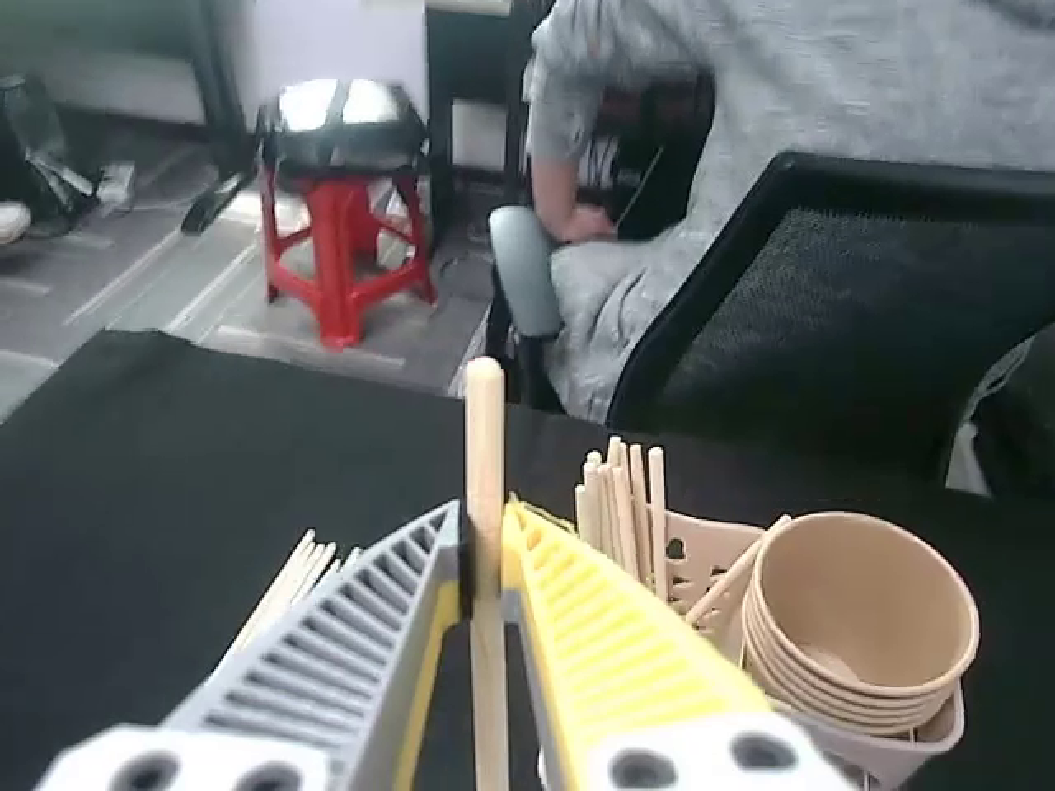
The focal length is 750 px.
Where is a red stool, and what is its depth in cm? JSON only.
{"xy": [332, 160], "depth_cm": 155.4}
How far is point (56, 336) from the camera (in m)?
1.71
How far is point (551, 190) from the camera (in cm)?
101.6
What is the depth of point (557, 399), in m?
0.89
